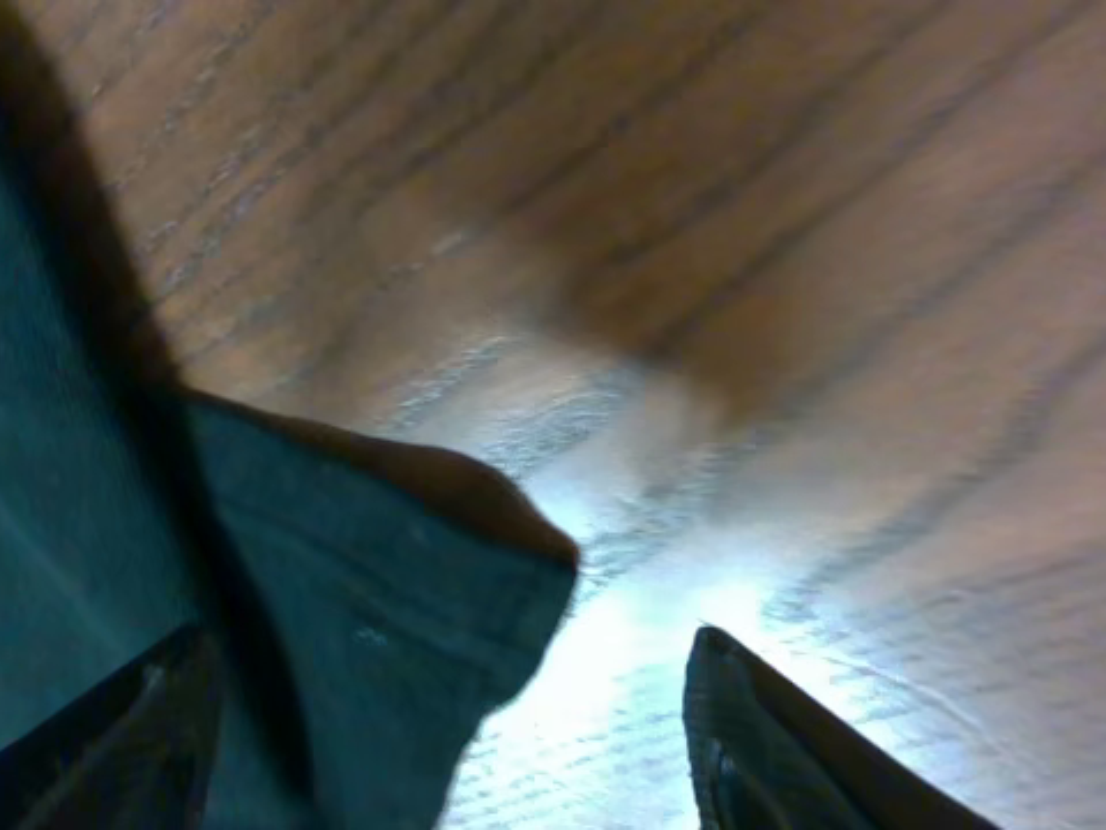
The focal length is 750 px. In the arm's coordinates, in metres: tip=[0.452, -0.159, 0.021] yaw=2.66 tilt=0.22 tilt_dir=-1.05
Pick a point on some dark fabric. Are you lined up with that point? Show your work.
Dark fabric: at (3, 510)
Where the gripper would land: (485, 580)
Offset right in the image ≈ -0.087 m
Offset up in the image ≈ 0.004 m
Image right, in the arm's axes = (cos(yaw), sin(yaw)) = (cos(2.66), sin(2.66)) = (-0.886, 0.463)
Image up, in the arm's axes = (-sin(yaw), cos(yaw)) = (-0.463, -0.886)
Move = offset right · image right + offset up · image up = -0.087 · (-0.886, 0.463) + 0.004 · (-0.463, -0.886) = (0.075, -0.044) m
Target = tip + move = (0.452, -0.159) + (0.075, -0.044) = (0.527, -0.203) m
Length of the move = √(0.075² + (-0.044)²) = 0.087 m
Lined up (within 0.02 m)? 0.087 ≥ 0.02, so no
